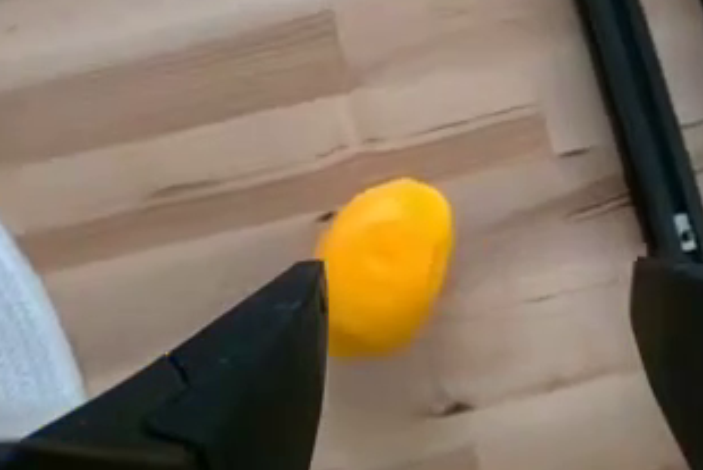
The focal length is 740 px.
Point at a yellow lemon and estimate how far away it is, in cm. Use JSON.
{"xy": [384, 250], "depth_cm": 25.1}
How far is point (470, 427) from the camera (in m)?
0.290
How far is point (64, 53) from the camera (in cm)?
30.1
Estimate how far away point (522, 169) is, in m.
0.306
